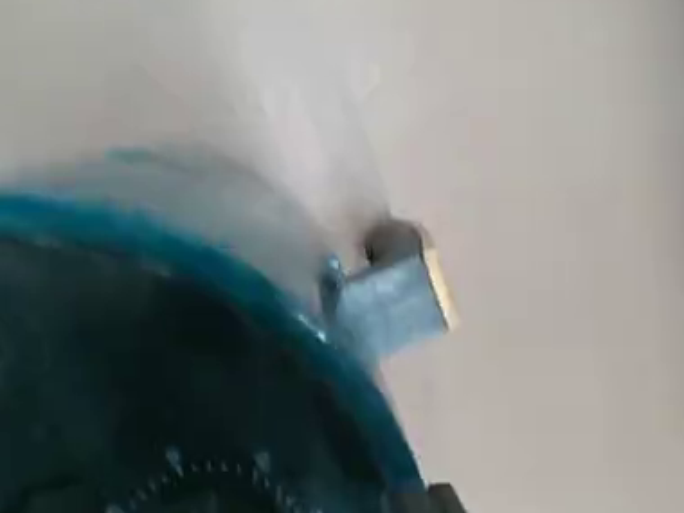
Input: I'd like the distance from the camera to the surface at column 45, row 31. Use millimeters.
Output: The camera is 384 mm from the surface at column 45, row 31.
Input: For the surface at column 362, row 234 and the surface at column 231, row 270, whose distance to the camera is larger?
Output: The more distant is the surface at column 362, row 234.
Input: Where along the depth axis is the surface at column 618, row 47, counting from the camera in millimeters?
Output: Maybe 426 mm.
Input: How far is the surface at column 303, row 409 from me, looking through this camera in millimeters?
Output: 162 mm.
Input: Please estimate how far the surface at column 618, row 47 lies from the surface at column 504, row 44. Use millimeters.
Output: Estimated: 68 mm.
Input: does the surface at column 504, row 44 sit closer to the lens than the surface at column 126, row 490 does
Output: no
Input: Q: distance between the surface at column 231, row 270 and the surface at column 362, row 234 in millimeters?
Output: approx 269 mm
